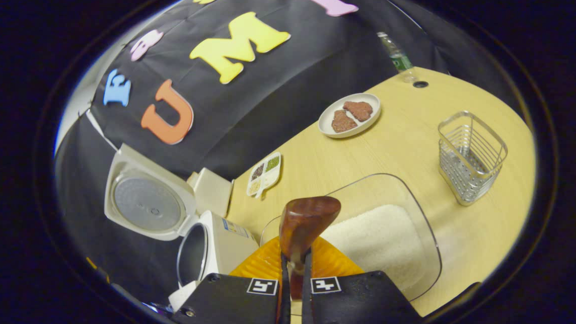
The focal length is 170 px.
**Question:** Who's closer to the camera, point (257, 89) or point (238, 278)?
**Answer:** Point (238, 278).

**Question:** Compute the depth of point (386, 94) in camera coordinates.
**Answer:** 0.40 m.

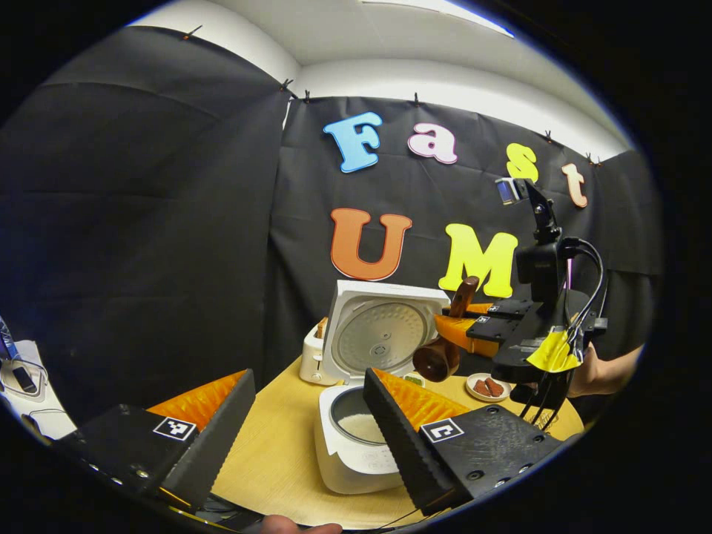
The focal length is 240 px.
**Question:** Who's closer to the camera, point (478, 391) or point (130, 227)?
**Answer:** Point (130, 227).

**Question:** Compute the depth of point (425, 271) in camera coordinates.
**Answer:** 0.87 m.

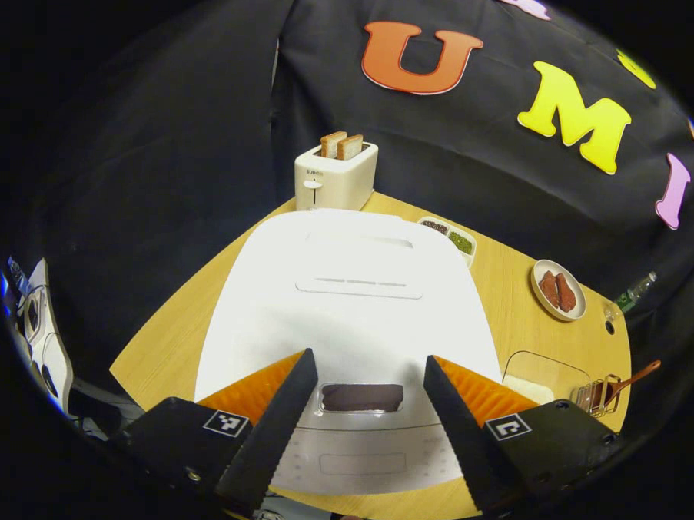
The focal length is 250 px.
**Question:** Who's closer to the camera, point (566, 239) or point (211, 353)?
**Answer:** Point (211, 353).

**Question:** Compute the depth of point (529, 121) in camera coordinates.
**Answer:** 0.37 m.

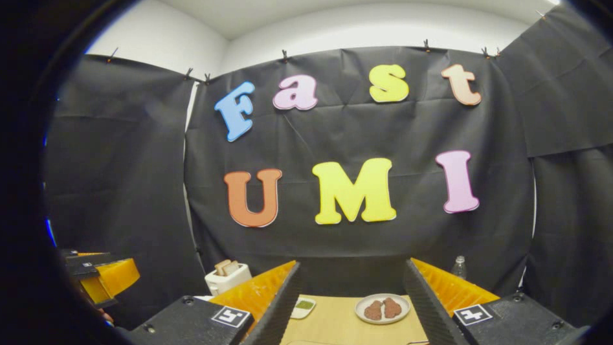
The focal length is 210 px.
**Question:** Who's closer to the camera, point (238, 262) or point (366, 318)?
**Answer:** Point (366, 318).

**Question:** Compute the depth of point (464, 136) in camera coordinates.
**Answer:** 0.76 m.

